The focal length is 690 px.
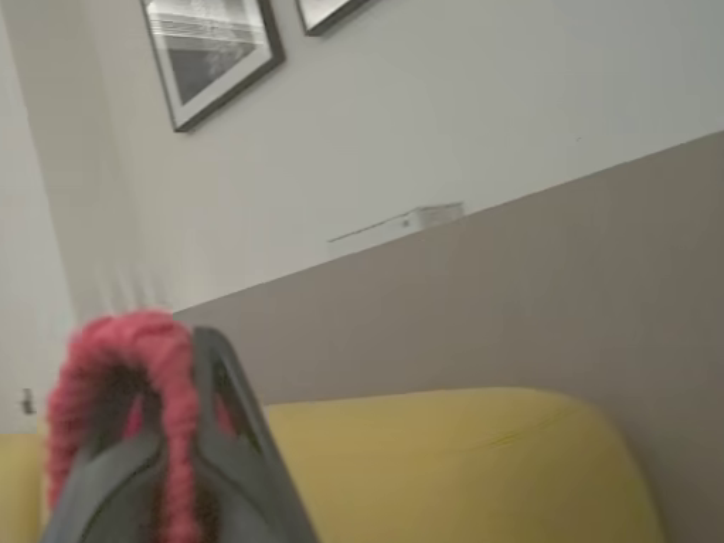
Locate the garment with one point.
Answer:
[139,332]

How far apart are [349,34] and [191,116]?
48.9cm

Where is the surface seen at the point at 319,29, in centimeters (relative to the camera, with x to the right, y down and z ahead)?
(-8.8, -48.7, 143.2)

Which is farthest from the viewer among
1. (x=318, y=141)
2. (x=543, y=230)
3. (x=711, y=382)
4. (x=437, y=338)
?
(x=318, y=141)

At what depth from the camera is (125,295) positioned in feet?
6.11

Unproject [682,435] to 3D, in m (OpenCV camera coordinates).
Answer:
(0.340, 0.181, 0.861)

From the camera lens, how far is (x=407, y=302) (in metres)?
1.08

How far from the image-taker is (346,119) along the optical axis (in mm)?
1450

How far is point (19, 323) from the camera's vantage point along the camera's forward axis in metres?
2.04

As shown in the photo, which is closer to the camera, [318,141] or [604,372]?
[604,372]

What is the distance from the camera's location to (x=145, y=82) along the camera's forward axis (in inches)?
73.86

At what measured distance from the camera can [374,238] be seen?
117.8cm

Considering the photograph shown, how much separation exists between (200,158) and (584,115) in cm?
94.4

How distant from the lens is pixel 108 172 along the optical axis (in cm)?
194.5

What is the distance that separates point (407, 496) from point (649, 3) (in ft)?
2.53

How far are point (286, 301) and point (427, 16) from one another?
560mm

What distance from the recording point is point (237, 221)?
1.70m

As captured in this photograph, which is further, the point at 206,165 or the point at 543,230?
the point at 206,165
